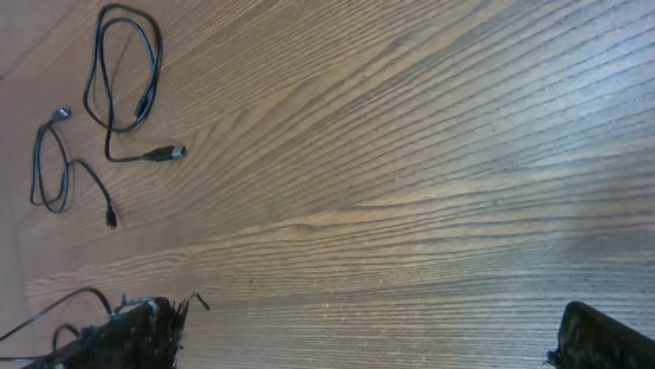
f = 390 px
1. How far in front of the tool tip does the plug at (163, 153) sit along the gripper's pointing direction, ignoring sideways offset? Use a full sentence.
For the fingertips to be even with the plug at (163, 153), the arm must advance 349mm.
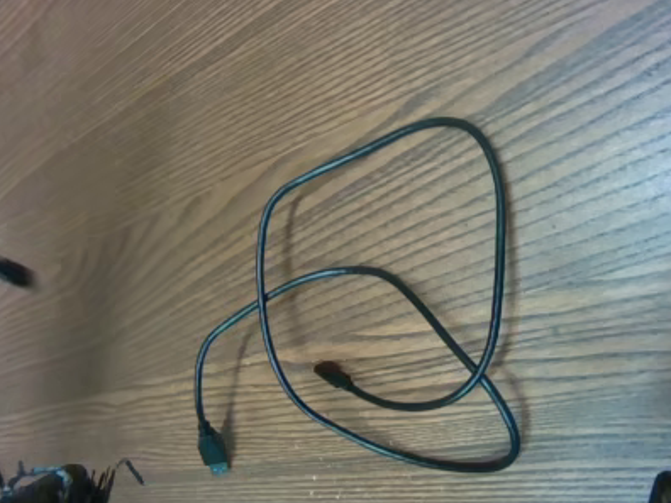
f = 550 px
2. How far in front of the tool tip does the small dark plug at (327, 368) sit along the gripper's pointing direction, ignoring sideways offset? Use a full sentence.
For the fingertips to be even with the small dark plug at (327, 368), the arm must advance 215mm.
